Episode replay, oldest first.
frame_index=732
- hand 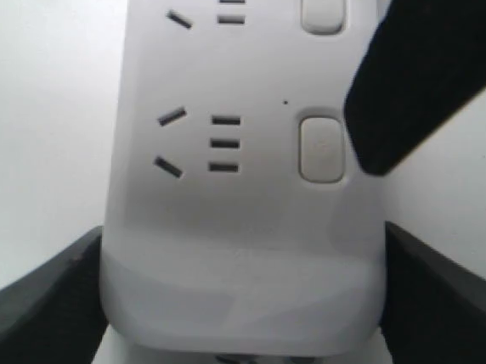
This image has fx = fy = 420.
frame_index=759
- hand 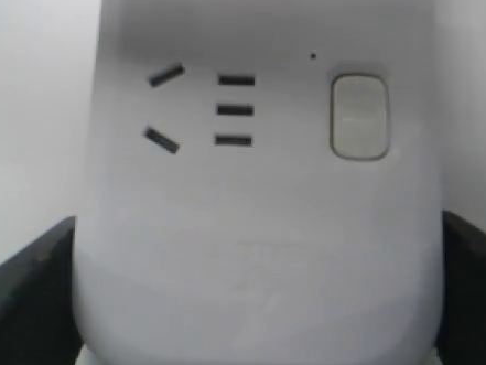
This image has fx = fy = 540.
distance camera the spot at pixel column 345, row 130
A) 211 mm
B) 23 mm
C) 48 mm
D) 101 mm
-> D
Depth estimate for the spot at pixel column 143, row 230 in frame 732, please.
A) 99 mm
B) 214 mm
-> A
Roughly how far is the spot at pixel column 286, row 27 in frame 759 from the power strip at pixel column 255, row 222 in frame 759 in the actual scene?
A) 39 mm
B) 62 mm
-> A
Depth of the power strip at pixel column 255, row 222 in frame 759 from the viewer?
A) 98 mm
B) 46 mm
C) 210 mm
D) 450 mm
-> A
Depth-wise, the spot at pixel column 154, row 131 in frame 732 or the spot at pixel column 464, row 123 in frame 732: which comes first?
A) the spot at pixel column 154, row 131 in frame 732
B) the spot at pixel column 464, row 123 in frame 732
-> A
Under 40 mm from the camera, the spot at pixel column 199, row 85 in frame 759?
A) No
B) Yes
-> A
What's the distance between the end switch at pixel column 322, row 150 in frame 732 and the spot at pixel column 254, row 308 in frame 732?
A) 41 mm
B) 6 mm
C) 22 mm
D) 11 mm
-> A
